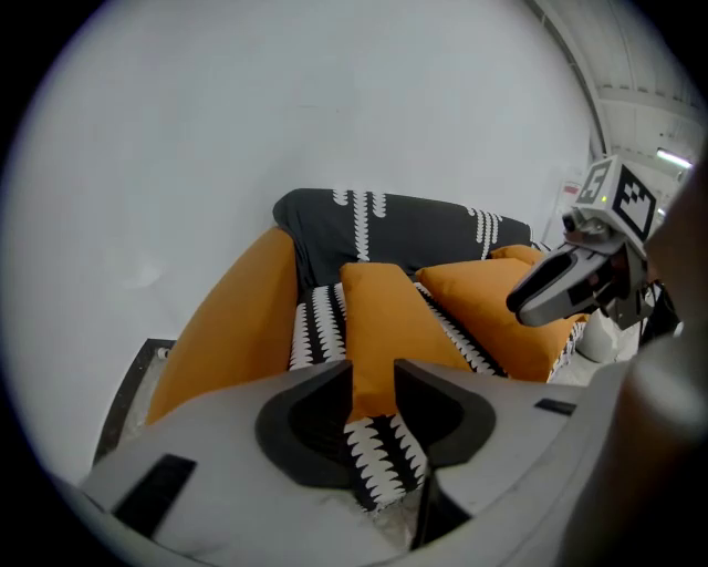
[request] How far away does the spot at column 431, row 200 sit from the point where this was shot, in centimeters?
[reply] Approximately 60.8 cm
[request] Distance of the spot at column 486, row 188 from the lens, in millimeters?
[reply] Approximately 664 mm
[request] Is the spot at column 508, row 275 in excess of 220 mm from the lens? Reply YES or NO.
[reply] YES
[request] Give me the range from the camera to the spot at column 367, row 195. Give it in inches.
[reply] Approximately 20.7 in
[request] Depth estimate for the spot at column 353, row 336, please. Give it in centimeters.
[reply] Approximately 23.5 cm
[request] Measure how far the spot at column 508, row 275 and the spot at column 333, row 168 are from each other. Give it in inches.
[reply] Approximately 24.9 in
